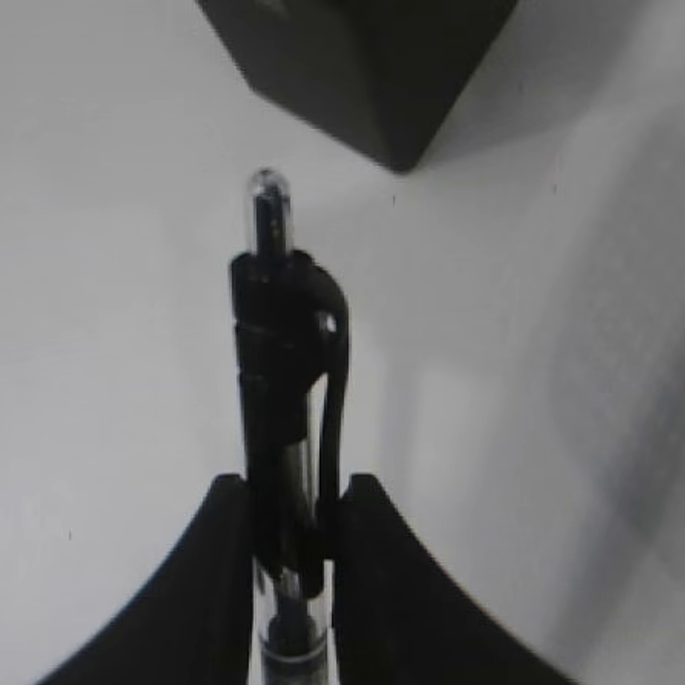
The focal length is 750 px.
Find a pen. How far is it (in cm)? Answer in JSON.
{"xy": [289, 306], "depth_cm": 9.7}
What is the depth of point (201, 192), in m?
0.286
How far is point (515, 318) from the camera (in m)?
0.248
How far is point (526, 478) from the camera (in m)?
0.240
